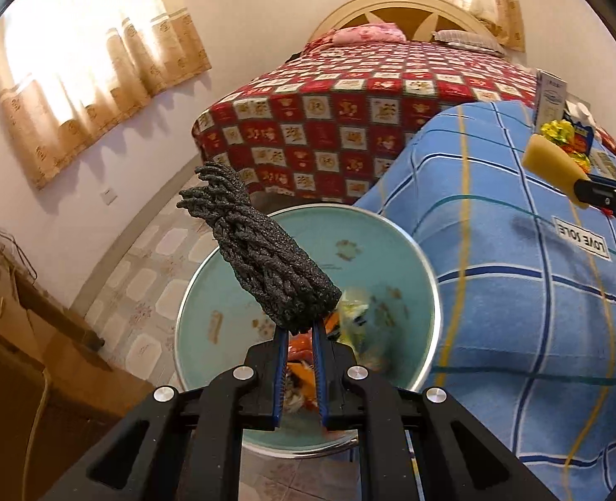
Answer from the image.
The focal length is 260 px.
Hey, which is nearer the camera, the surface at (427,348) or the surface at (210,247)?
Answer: surface at (427,348)
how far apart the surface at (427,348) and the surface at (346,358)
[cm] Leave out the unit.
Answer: 8.8
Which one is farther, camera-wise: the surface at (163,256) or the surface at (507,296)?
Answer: surface at (163,256)
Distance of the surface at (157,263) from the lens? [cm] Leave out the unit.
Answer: 118.1
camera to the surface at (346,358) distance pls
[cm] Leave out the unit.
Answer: 8.6
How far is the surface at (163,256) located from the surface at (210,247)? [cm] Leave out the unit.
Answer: 30.3
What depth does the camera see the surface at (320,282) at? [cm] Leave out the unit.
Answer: 11.6
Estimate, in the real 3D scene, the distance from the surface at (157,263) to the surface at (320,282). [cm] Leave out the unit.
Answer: 132.5
